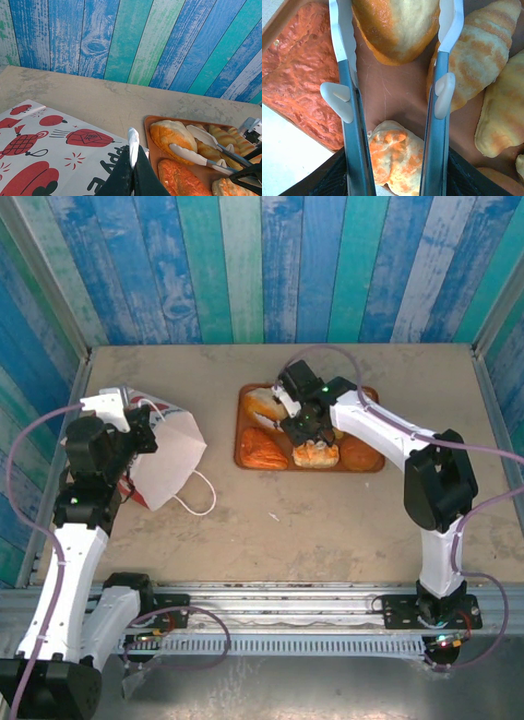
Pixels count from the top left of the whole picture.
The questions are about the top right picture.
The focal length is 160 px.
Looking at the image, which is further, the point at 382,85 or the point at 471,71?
the point at 382,85

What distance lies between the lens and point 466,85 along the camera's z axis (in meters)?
0.150

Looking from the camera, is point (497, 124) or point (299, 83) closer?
point (299, 83)

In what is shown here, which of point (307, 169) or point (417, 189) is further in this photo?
point (307, 169)

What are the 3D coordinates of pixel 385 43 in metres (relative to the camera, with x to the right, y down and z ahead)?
(-0.006, -0.048, 0.143)

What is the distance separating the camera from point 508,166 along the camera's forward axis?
200 mm

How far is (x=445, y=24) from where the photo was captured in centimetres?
9.9

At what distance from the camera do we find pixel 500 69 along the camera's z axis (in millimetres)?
148

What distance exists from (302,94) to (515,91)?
195mm

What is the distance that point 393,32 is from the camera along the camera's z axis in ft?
0.445

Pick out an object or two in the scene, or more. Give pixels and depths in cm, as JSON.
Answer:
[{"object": "tray", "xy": [393, 89], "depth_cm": 18.2}, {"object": "pale bun", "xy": [397, 41], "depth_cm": 14.1}, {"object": "rough orange loaf", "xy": [299, 73], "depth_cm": 13.1}, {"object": "small roll", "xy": [397, 159], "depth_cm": 14.5}, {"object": "croissant", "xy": [479, 53], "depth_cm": 13.9}]

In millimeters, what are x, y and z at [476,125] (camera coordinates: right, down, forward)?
(101, 34, 193)

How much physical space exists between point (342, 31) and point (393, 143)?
10.1cm

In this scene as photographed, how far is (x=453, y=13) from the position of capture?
0.094 meters

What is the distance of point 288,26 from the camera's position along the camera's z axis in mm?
150

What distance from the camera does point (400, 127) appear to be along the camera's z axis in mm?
159

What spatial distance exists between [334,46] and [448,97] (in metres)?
0.072

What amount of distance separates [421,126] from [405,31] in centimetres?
10.6
